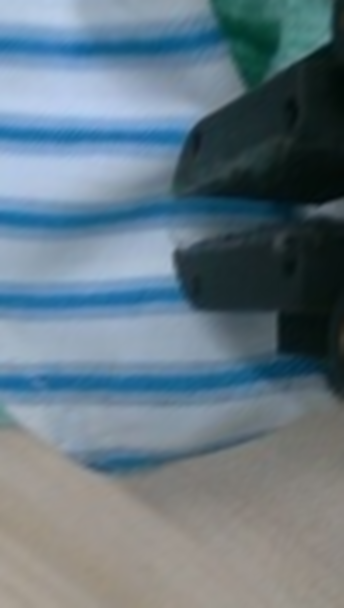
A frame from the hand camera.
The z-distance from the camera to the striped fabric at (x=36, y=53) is 10.6cm.
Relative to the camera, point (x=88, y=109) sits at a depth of 10.5cm.
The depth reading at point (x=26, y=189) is 10.9cm.
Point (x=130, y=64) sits 10.4cm from the camera.
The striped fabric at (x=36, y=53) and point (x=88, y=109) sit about 1.1cm from each other.
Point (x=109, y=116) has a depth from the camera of 10.4cm.
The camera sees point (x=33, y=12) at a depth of 10.7cm.
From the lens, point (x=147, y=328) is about 11.3cm away.
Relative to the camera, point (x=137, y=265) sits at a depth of 11.2cm.
